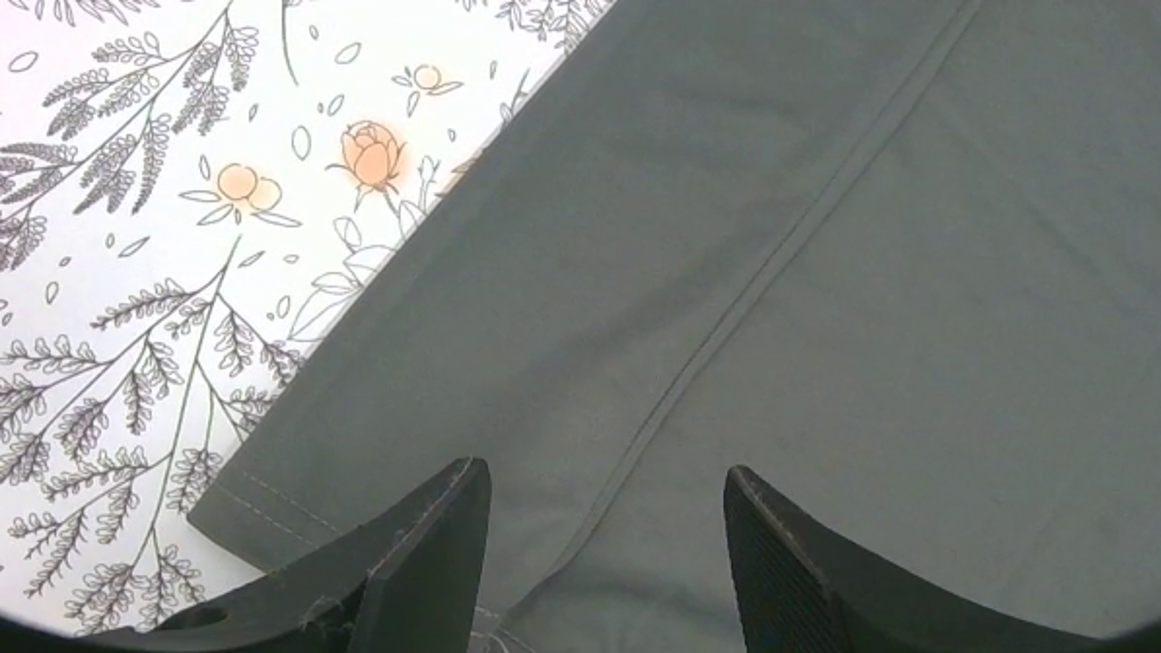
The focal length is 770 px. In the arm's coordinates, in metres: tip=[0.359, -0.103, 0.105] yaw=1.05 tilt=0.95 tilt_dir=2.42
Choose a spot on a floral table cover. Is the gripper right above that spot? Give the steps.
Floral table cover: pixel (244, 98)
Where the gripper would land: (528, 458)
Offset right in the image ≈ -0.083 m
Offset up in the image ≈ 0.105 m
Image right, in the arm's axes = (cos(yaw), sin(yaw)) = (cos(1.05), sin(1.05)) = (0.498, 0.867)
Image up, in the arm's axes = (-sin(yaw), cos(yaw)) = (-0.867, 0.498)
Move = offset right × image right + offset up × image up = -0.083 × (0.498, 0.867) + 0.105 × (-0.867, 0.498) = (-0.132, -0.020) m
Goal = tip + move = (0.359, -0.103) + (-0.132, -0.020) = (0.227, -0.123) m
Distance to move = √((-0.132)² + (-0.020)²) = 0.134 m
Lined up (within 0.02 m)? 0.134 ≥ 0.02, so no
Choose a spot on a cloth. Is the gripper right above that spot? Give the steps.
Cloth: pixel (862, 216)
Where the gripper would land: (528, 458)
Offset right in the image ≈ 0.117 m
Offset up in the image ≈ 0.083 m
Image right, in the arm's axes = (cos(yaw), sin(yaw)) = (cos(1.05), sin(1.05)) = (0.498, 0.867)
Image up, in the arm's axes = (-sin(yaw), cos(yaw)) = (-0.867, 0.498)
Move = offset right × image right + offset up × image up = 0.117 × (0.498, 0.867) + 0.083 × (-0.867, 0.498) = (-0.014, 0.143) m
Goal = tip + move = (0.359, -0.103) + (-0.014, 0.143) = (0.345, 0.040) m
Distance to move = √((-0.014)² + 0.143²) = 0.144 m
Lined up (within 0.02 m)? 0.144 ≥ 0.02, so no
